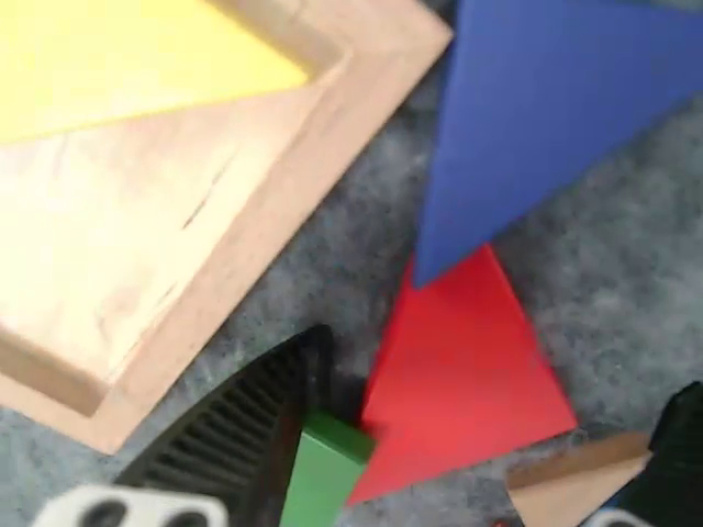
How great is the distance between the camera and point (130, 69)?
7.5cm

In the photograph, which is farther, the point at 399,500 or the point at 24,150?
the point at 399,500

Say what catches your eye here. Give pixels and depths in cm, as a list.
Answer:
- blue triangle (549, 110): 7.4 cm
- red triangle (461, 384): 10.8 cm

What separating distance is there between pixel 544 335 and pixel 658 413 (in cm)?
3.8

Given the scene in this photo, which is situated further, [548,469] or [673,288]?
[548,469]

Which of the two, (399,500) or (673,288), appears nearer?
(673,288)

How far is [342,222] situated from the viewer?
0.316ft

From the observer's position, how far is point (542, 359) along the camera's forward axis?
0.10 m

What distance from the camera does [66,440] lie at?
0.13 m

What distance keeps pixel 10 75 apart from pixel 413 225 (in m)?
0.07

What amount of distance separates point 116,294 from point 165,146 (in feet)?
0.12

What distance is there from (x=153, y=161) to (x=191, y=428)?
48 millimetres

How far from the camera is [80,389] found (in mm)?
116

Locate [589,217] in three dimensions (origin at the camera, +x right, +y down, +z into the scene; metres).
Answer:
(0.043, -0.009, 0.094)

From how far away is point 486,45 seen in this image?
0.07m

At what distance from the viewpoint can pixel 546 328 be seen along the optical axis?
107 mm

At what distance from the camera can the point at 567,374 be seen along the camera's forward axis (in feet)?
0.37

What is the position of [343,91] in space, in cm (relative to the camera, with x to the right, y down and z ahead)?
(-0.3, -2.6, 7.4)
